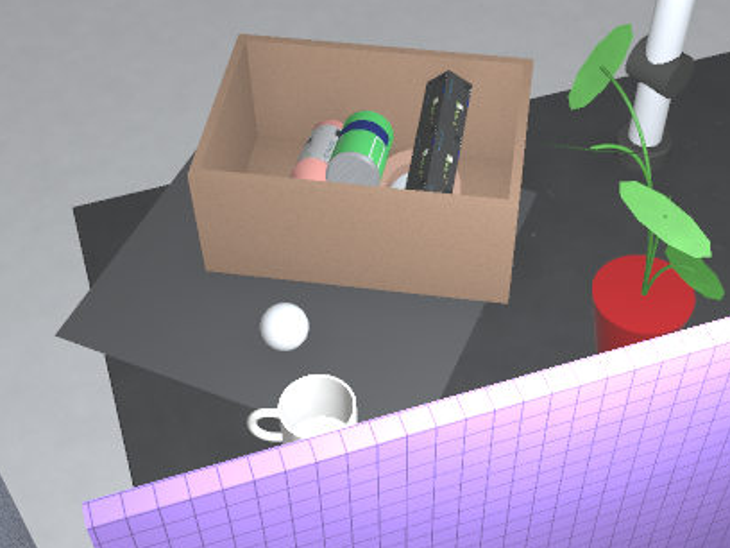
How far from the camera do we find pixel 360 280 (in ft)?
4.74

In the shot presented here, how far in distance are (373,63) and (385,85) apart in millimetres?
38

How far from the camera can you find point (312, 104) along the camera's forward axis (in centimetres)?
157.4

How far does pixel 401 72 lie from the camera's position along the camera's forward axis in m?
1.51

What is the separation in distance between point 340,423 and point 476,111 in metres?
0.47

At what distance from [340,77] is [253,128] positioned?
15.2 cm

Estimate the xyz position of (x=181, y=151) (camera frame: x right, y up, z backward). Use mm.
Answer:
(-450, 302, -2889)

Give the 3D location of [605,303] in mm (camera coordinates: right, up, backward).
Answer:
(267, -33, -1301)

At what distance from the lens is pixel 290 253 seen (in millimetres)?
1428

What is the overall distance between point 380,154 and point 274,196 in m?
0.14

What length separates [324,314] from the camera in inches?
56.36

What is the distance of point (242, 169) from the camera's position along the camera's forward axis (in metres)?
1.57

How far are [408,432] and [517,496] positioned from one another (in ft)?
0.55

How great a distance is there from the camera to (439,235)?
4.464ft

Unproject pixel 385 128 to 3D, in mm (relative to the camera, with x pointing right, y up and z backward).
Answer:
(26, 181, -1457)

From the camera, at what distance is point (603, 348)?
4.418 ft

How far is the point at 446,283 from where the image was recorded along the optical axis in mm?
1425
